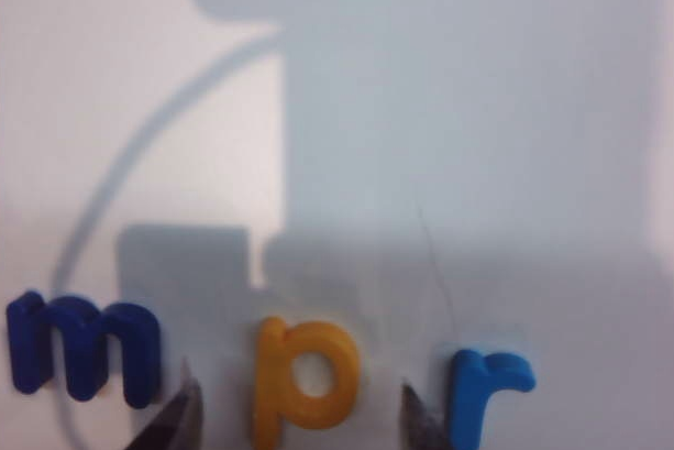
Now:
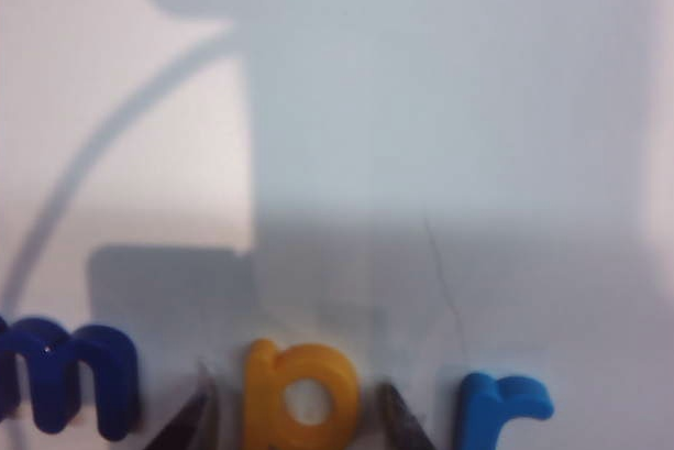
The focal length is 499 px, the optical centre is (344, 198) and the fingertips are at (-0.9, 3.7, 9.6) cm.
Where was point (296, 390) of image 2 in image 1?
[303, 363]
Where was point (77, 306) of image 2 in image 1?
[108, 286]
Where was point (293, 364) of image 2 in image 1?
[300, 339]
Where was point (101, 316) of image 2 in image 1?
[128, 295]
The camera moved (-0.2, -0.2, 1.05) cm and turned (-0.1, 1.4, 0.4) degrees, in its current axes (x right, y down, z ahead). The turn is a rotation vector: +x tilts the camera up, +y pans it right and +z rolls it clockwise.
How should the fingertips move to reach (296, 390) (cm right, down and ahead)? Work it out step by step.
In image 1: (303, 363)
Lens distortion: small
With the camera's turn undone = (303, 363) rotated by (0.1, -1.4, -0.4) degrees = (292, 363)
Shift in y = 363 - 390 = -27 px
Pixels from centre = 363 - 198 = 165 px
Depth = (focal length * move down - pixels from centre * move ahead) / shift = (499 * (-0.2) - 165 * 1.05) / (-27) = (-99.8 - 173.25) / (-27) = -273.05 / (-27) = 10.1 cm
Right of the camera = (x - centre x) * depth / focal length = (296 - 344) * 10.1 / 499 = -1.0 cm
Down from the camera = (y - centre y) * depth / focal length = (390 - 198) * 10.1 / 499 = 3.9 cm
From the fingertips = (right, down, depth) - fingertips = (-1.0, 3.9, 10.1) - (-0.9, 3.7, 9.6) = (-0.1, 0.2, 0.5) cm
Is that point where the fingertips would close? yes
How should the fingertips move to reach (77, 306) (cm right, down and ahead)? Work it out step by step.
In image 1: (108, 286)
Lens distortion: small
With the camera's turn undone = (108, 286) rotated by (0.1, -1.4, -0.4) degrees = (94, 288)
Shift in y = 288 - 306 = -18 px
Pixels from centre = 288 - 198 = 90 px
Depth = (focal length * move down - pixels from centre * move ahead) / shift = (499 * (-0.2) - 90 * 1.05) / (-18) = (-99.8 - 94.5) / (-18) = -194.3 / (-18) = 10.8 cm
Right of the camera = (x - centre x) * depth / focal length = (77 - 344) * 10.8 / 499 = -5.8 cm
Down from the camera = (y - centre y) * depth / focal length = (306 - 198) * 10.8 / 499 = 2.3 cm
From the fingertips = (right, down, depth) - fingertips = (-5.8, 2.3, 10.8) - (-0.9, 3.7, 9.6) = (-4.9, -1.4, 1.2) cm
Is that point where the fingertips would close? no
